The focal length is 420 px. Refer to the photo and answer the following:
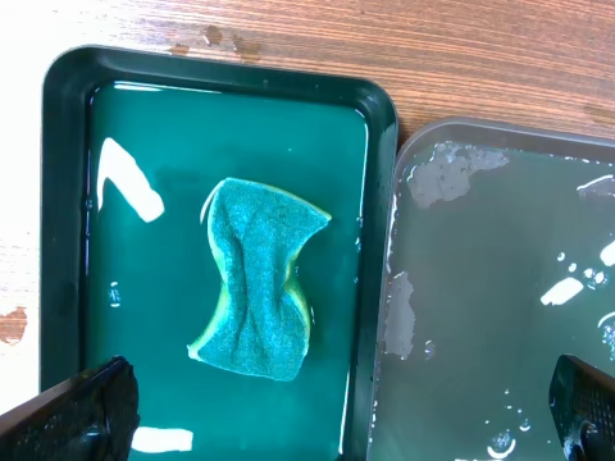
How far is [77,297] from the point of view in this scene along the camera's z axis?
0.871 feet

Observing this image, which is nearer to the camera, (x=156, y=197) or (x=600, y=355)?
(x=156, y=197)

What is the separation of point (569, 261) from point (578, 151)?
8.1cm

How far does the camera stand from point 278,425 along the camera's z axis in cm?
28.7

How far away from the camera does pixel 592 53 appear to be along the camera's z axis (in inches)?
11.04

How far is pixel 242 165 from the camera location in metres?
0.268

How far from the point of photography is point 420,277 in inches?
11.23

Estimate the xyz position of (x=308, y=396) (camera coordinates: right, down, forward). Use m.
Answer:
(0.001, 0.114, 0.287)

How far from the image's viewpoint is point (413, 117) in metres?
0.276

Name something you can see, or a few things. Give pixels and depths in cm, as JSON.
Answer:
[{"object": "green sponge", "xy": [256, 301], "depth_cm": 24.8}]

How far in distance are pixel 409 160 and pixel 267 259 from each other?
0.115 m

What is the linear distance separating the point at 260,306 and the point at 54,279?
0.383ft

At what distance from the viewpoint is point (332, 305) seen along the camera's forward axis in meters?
0.281

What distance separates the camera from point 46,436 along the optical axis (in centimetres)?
7.2

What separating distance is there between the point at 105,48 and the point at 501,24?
24.7 cm

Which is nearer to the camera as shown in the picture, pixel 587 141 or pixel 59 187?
pixel 59 187

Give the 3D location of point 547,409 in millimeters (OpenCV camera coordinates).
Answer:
(186, 138, 303)

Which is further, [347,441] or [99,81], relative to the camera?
[347,441]
